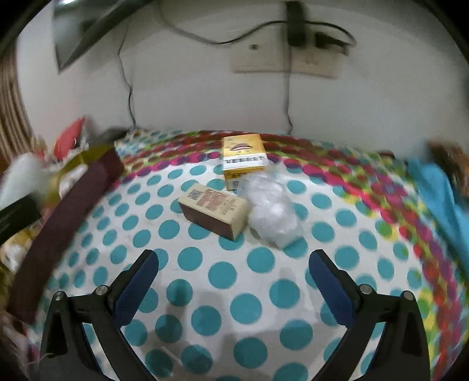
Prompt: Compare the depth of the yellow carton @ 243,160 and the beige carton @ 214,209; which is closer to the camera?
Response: beige carton

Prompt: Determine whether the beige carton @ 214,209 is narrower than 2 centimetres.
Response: No.

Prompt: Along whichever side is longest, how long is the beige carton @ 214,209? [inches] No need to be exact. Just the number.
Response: 3

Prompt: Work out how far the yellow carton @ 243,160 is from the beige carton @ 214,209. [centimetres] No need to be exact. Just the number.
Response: 8

